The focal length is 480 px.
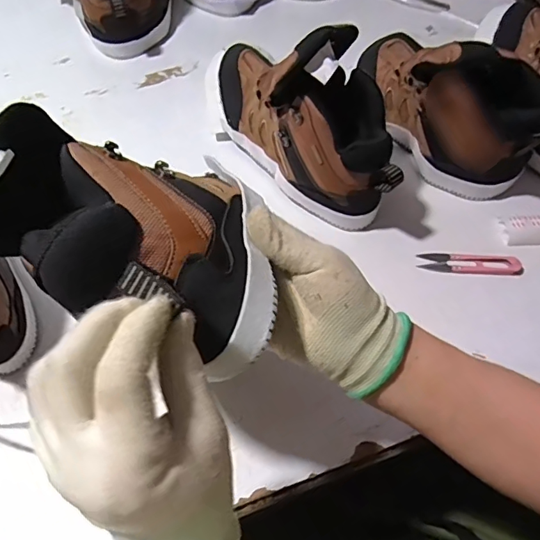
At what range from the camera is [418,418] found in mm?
311

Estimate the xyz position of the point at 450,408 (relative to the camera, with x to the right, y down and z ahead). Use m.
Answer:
(0.116, 0.089, 0.307)

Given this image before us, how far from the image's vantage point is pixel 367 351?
292mm

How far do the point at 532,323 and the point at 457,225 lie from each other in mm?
127

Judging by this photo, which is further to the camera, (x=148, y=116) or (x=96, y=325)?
(x=148, y=116)

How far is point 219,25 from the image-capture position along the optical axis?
75.9 centimetres

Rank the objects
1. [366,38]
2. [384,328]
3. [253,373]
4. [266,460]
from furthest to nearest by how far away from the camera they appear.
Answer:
[366,38]
[253,373]
[266,460]
[384,328]

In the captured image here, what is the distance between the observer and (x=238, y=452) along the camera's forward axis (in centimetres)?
39.6

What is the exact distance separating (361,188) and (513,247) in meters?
0.183

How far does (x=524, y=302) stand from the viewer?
1.576 ft

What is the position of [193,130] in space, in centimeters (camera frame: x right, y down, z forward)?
(-10.0, -18.2, 62.6)

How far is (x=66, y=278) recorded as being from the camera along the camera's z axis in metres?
0.223

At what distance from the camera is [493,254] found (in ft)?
1.665

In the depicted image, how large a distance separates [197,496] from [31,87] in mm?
654

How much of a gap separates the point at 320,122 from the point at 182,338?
0.304 m

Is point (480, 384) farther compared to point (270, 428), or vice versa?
point (270, 428)

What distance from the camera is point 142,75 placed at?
686 mm

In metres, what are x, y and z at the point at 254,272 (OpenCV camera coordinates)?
(-0.009, 0.001, 0.269)

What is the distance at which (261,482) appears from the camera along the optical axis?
0.388 m

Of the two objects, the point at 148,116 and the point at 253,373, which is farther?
the point at 148,116

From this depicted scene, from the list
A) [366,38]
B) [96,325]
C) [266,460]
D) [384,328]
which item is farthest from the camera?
[366,38]

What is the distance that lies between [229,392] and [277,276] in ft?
0.552

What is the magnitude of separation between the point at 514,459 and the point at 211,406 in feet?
0.723
